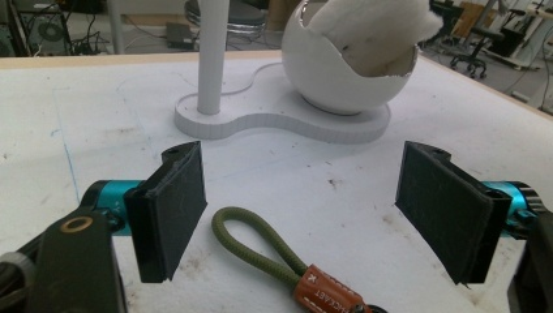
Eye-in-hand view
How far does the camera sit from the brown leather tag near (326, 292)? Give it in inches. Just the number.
6
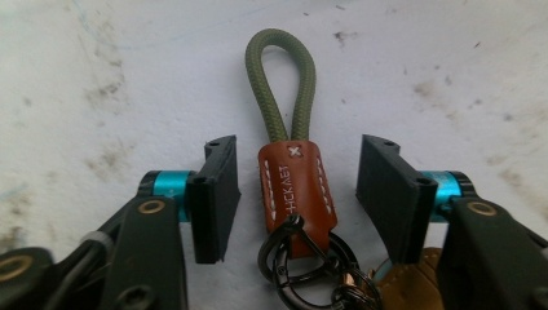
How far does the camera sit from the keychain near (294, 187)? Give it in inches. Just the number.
4
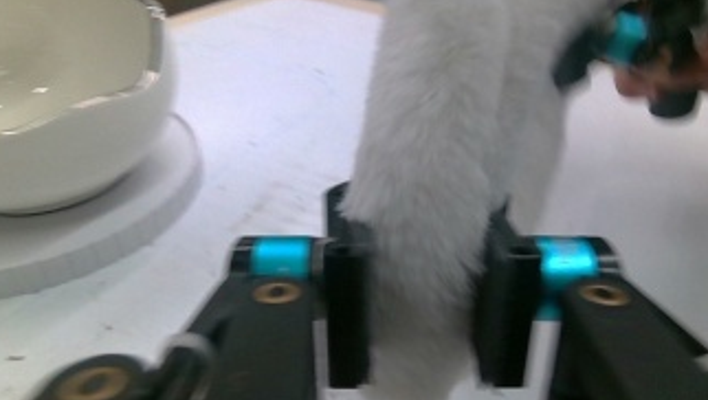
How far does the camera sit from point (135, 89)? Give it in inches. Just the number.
8
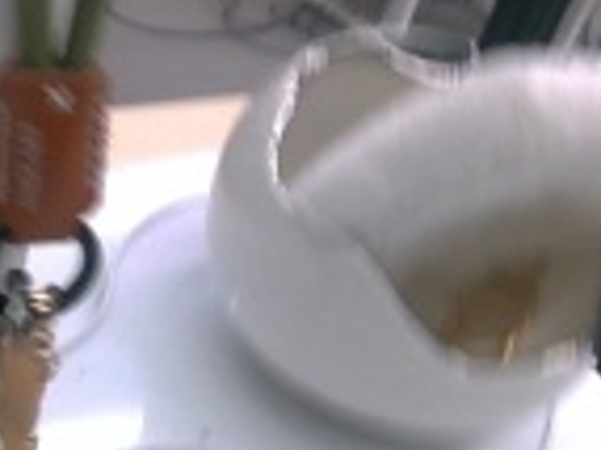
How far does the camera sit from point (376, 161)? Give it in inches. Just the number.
9
